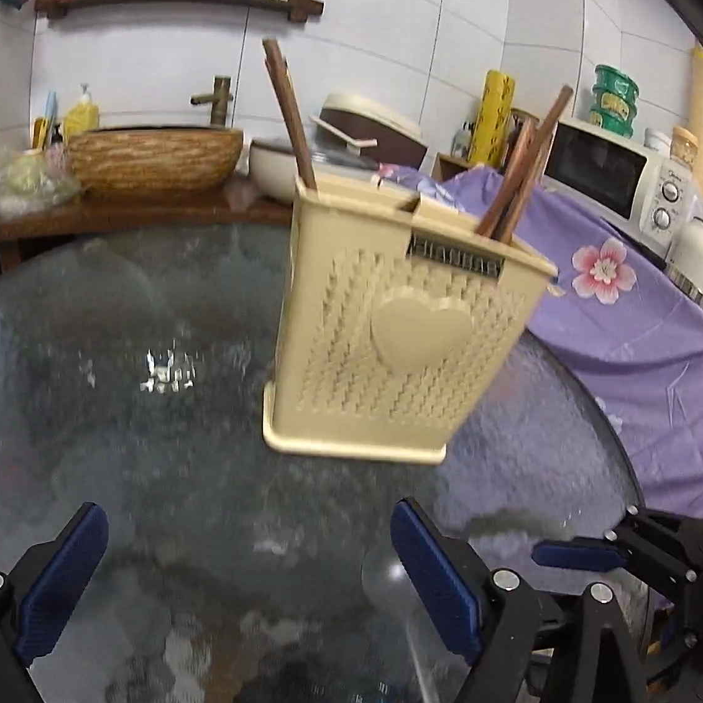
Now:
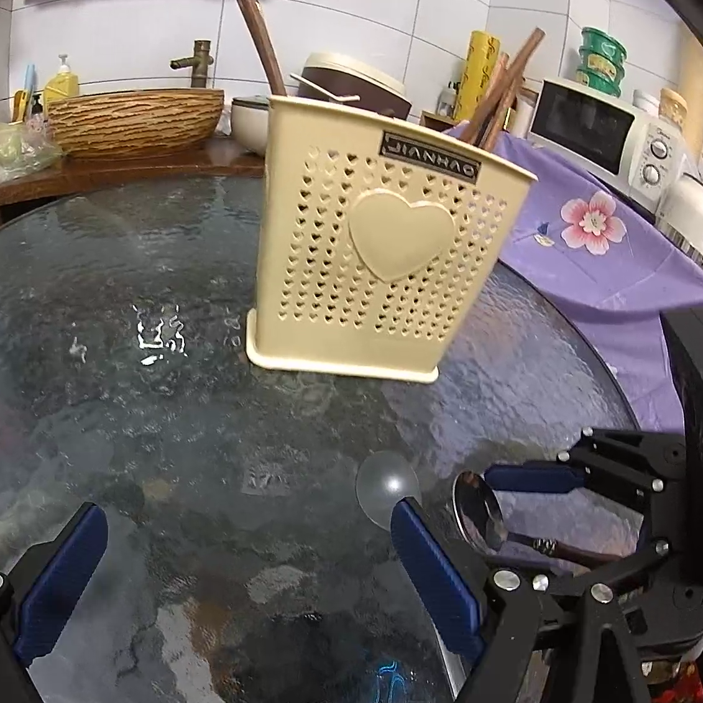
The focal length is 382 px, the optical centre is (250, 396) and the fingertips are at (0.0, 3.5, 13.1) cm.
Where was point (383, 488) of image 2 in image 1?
[387, 575]
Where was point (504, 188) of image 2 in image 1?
[525, 284]
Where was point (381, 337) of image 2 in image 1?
[394, 423]
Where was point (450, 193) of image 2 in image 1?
[472, 290]
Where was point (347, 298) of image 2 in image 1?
[364, 388]
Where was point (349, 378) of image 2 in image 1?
[361, 461]
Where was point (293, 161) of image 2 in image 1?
[320, 261]
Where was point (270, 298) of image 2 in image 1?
[289, 387]
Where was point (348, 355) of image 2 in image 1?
[361, 439]
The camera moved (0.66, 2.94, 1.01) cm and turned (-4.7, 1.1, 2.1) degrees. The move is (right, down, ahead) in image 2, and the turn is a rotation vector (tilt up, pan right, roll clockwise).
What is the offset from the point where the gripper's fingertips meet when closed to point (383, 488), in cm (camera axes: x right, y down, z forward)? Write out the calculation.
In image 1: (387, 575)
Lens distortion: too large to triangulate
Estimated depth ≈ 18.4 cm
Right of the camera ≈ 6.9 cm
Down from the camera ≈ 4.7 cm
Offset = (right, down, depth) − fingertips = (6.9, 4.7, 18.4) − (0.0, 3.5, 13.1) = (6.9, 1.2, 5.3) cm
Is that point where the fingertips would close? no
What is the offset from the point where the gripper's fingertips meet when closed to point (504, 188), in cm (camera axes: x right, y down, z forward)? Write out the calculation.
In image 1: (525, 284)
Lens distortion: too large to triangulate
Estimated depth ≈ 13.8 cm
Right of the camera ≈ 12.7 cm
Down from the camera ≈ -10.4 cm
Offset = (right, down, depth) − fingertips = (12.7, -10.4, 13.8) − (0.0, 3.5, 13.1) = (12.7, -13.9, 0.7) cm
Is that point where the fingertips would close? no
